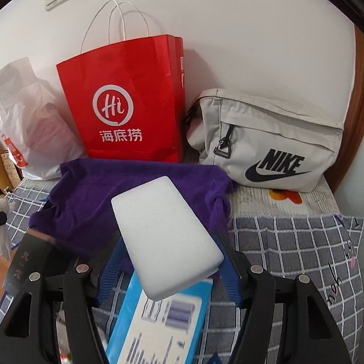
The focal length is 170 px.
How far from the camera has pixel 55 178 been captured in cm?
35.5

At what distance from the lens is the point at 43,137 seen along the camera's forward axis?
281mm

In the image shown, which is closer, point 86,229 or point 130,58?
point 130,58

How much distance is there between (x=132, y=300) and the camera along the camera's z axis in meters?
0.143

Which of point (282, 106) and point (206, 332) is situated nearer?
point (206, 332)

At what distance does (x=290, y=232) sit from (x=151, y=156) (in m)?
0.307

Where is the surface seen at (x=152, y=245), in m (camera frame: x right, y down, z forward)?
(-0.017, 0.036, 0.094)

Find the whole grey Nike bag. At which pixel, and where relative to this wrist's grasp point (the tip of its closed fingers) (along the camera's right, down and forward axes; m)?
(267, 145), offset (0.159, -0.107, 0.148)

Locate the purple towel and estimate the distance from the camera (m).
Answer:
(103, 190), 0.329 m

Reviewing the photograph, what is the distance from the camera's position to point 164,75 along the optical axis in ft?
0.771

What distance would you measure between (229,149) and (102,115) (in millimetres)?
248

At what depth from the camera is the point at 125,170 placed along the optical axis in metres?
0.351

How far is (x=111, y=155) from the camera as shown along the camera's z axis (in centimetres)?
36.0

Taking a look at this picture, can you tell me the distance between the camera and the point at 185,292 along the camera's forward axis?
150 mm

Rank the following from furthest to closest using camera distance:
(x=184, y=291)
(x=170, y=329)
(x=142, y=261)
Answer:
(x=184, y=291) → (x=170, y=329) → (x=142, y=261)

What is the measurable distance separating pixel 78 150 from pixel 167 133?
0.239m

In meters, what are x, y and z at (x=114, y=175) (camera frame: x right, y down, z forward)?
(-0.145, -0.016, 0.354)

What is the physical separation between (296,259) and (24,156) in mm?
588

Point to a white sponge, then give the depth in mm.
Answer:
[166, 235], 98 mm

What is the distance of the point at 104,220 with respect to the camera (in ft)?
0.911
